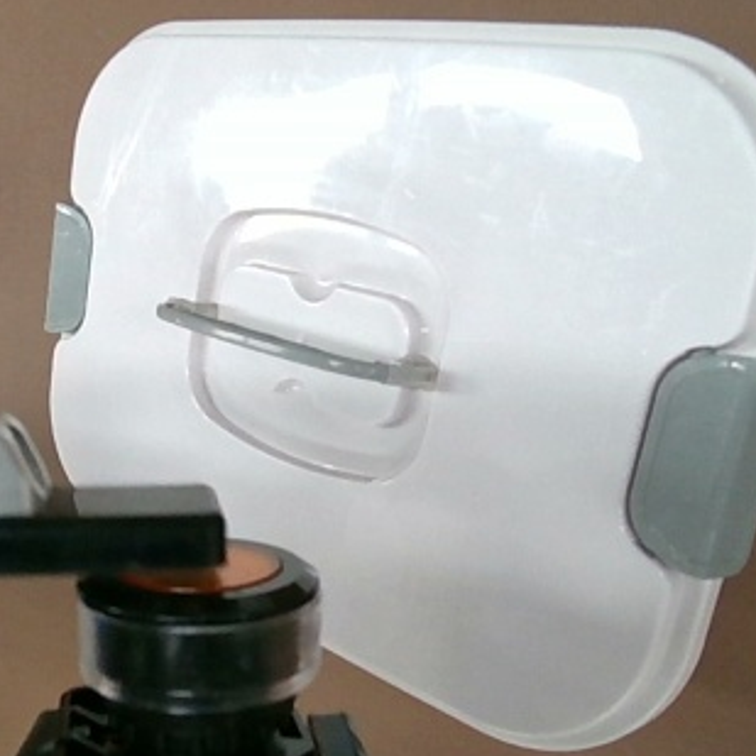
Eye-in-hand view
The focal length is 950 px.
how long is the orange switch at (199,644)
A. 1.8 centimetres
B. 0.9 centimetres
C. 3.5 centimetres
C. 3.5 centimetres
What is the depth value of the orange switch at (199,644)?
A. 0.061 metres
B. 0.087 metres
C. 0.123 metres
C. 0.123 metres
